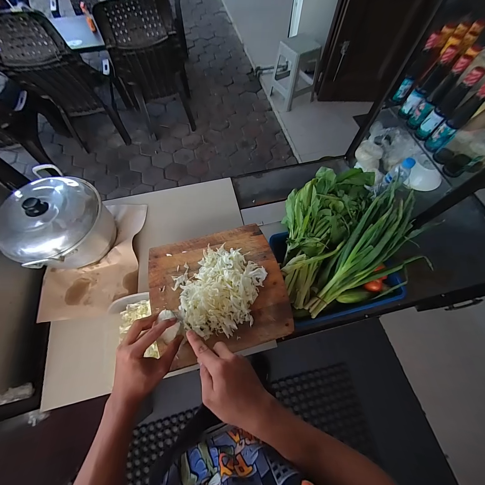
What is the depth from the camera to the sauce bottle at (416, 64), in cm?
54.8
